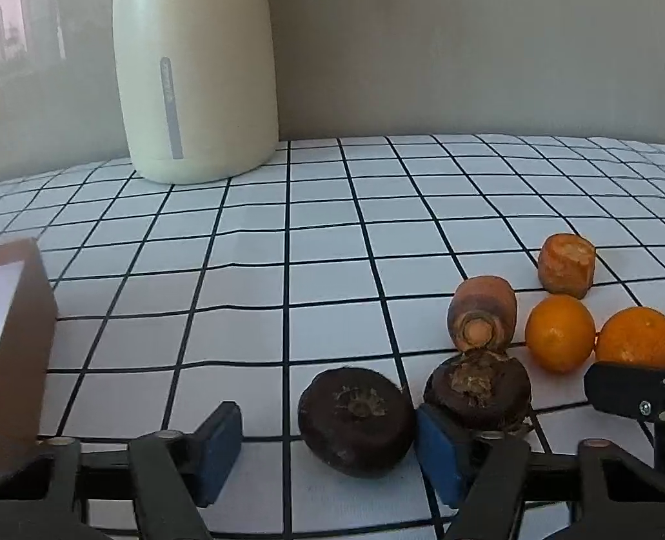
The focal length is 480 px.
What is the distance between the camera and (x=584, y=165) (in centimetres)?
40.1

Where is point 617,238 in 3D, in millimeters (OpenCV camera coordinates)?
(192, -24, 285)

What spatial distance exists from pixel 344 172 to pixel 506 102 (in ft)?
0.721

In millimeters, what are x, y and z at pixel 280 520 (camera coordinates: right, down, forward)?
(-16, 79, 137)

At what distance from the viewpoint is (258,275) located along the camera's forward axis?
258 mm

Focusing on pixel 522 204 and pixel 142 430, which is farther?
pixel 522 204

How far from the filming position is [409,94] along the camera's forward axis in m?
0.457

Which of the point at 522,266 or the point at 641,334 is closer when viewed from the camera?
the point at 641,334

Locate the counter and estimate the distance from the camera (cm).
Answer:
(328, 252), 27.5 cm

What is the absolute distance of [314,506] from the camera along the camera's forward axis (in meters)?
0.141

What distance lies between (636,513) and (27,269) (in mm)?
234

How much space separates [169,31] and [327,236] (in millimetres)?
192

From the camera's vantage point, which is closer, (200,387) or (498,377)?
(498,377)

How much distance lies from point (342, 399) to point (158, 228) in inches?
8.46

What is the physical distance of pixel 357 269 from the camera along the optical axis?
0.260 m

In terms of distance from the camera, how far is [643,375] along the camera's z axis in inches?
5.23

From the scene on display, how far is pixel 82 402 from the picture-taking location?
17.9cm

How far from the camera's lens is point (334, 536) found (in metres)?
0.132
